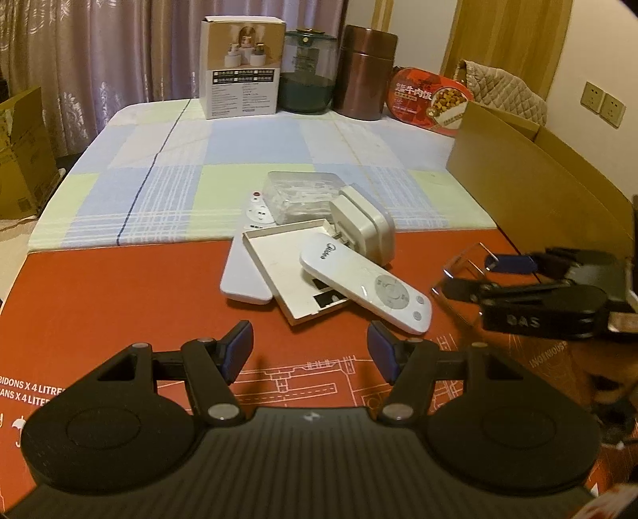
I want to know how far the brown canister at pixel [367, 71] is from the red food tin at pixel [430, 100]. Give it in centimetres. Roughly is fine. My estimate is 16 cm.
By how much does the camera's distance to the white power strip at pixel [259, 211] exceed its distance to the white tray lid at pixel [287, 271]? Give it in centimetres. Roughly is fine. It's 5 cm farther away.
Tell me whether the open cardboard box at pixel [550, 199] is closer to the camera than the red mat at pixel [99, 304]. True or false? False
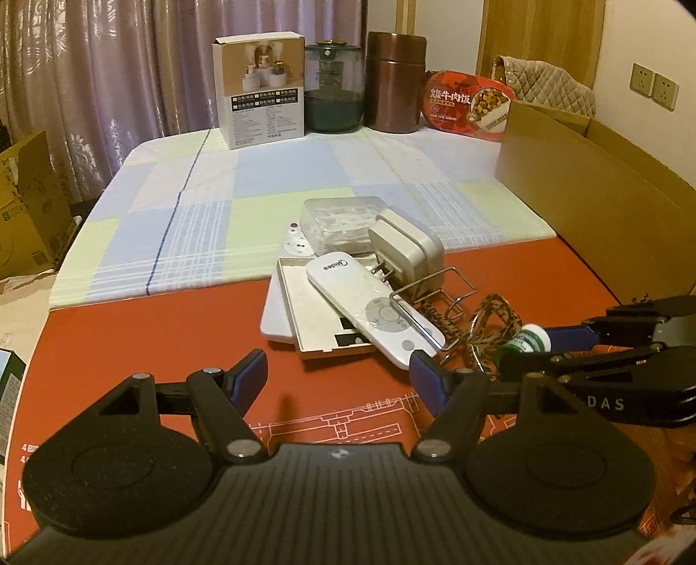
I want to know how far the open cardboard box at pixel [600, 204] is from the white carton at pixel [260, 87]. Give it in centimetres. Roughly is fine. My estimate is 49 cm.
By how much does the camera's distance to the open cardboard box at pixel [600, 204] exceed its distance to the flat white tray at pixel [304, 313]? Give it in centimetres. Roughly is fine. It's 4 cm farther away.
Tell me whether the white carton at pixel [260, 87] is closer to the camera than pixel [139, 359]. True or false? False
